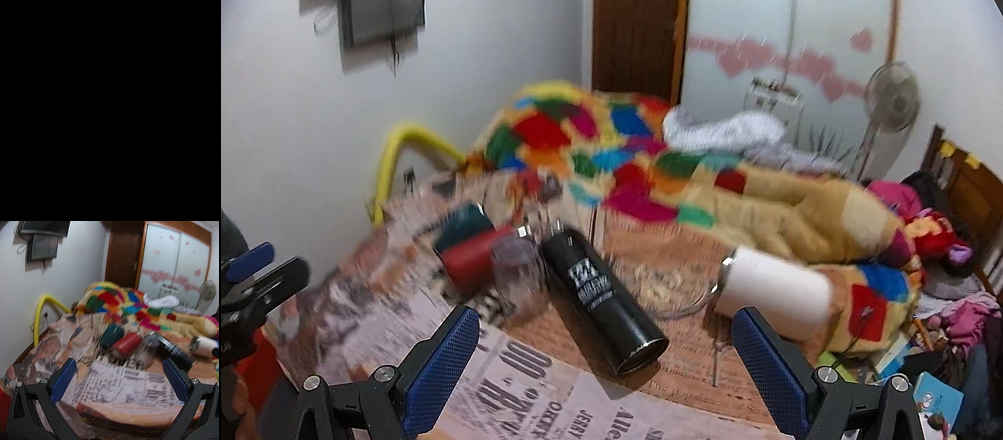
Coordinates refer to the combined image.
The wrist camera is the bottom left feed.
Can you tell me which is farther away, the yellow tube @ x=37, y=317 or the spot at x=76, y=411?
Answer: Looks like the yellow tube @ x=37, y=317.
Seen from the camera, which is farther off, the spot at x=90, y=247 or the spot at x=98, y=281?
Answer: the spot at x=98, y=281
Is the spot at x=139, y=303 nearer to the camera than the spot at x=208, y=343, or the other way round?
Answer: Pretty sure it's the spot at x=208, y=343.
